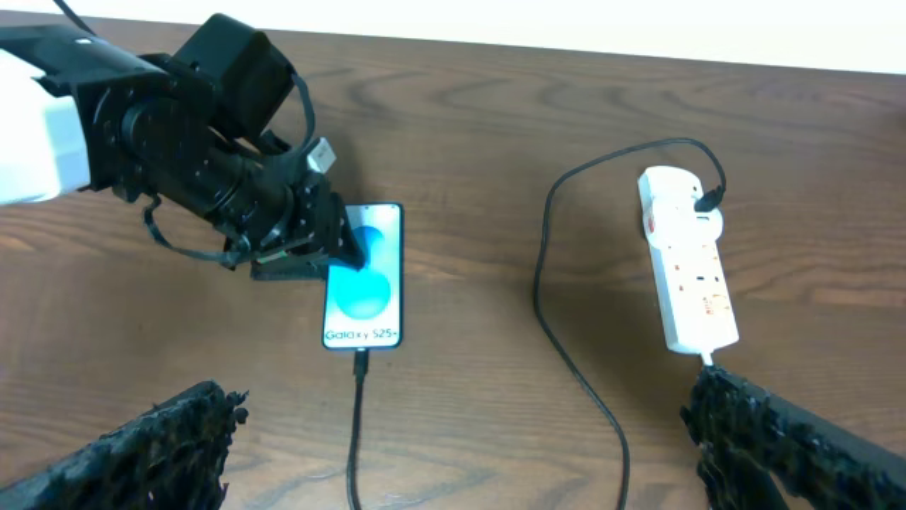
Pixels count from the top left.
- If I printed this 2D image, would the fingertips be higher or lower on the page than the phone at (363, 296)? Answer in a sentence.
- The fingertips are lower in the 2D image.
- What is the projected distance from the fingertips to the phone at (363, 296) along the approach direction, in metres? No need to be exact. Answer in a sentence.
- Along the gripper's pointing direction, the phone at (363, 296) lies ahead of the fingertips by 0.33 m.
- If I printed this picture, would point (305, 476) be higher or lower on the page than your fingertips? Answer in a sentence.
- In the picture, point (305, 476) appears lower than the fingertips.
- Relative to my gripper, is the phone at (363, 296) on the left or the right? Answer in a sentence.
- In the photo, the phone at (363, 296) is found to the left of the gripper.
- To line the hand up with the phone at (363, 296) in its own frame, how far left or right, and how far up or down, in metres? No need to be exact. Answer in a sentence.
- In the gripper's frame, pointing the fingers straight at the phone at (363, 296) calls for a shift of 0.09 m left and 0.16 m down.
